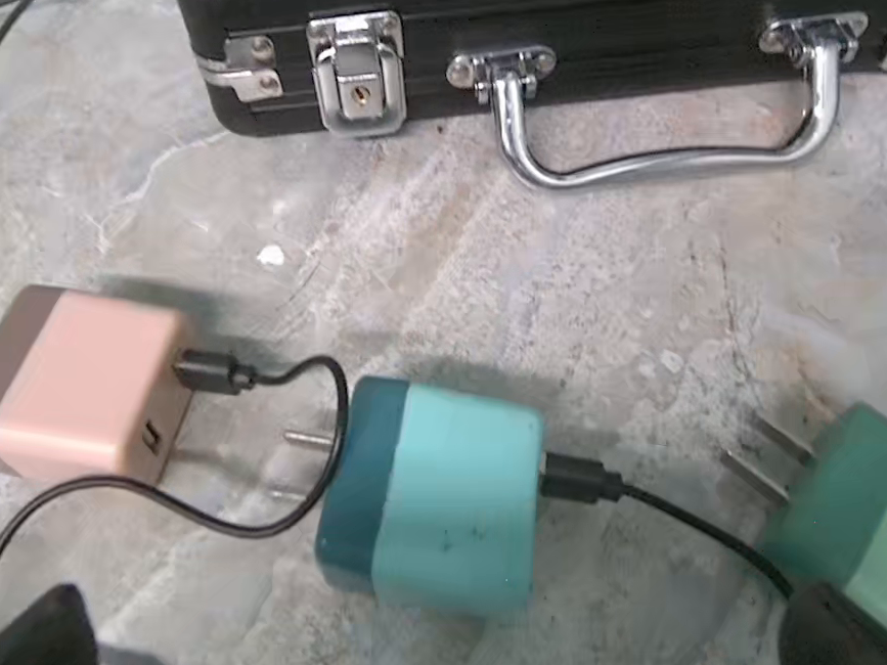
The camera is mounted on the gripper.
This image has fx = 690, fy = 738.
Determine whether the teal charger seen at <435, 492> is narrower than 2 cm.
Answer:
No.
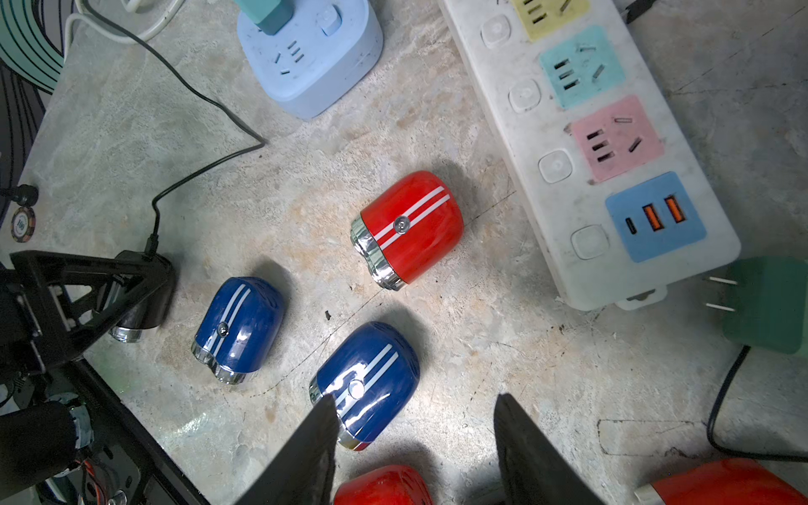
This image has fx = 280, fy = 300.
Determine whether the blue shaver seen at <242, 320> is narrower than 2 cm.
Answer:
No.
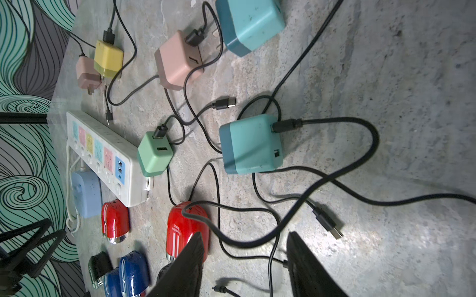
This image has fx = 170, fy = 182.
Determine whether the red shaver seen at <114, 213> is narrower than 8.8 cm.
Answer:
Yes.
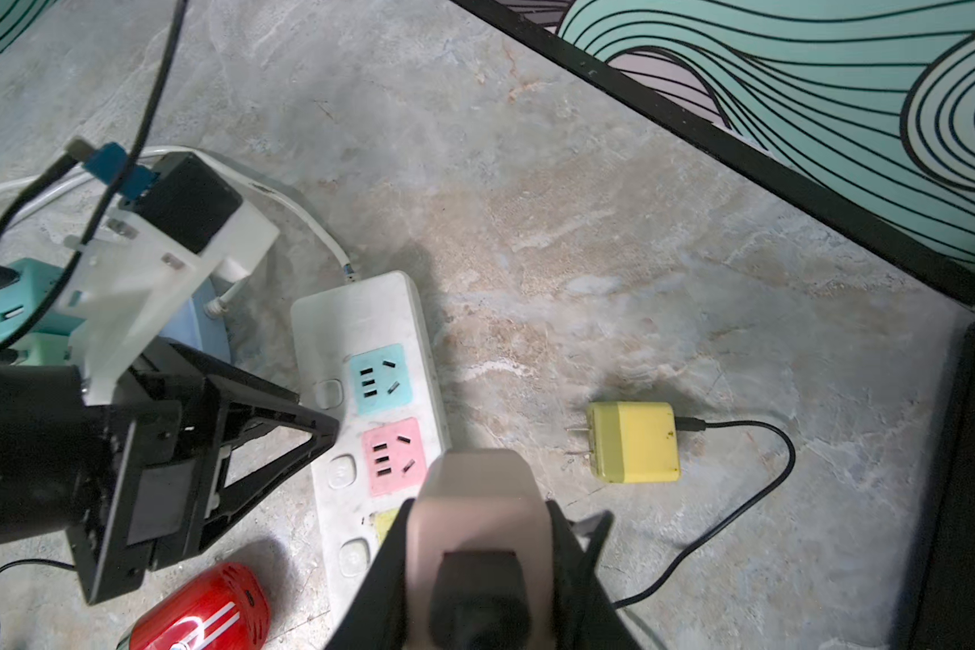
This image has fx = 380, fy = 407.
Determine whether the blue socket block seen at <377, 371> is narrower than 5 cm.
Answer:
Yes.
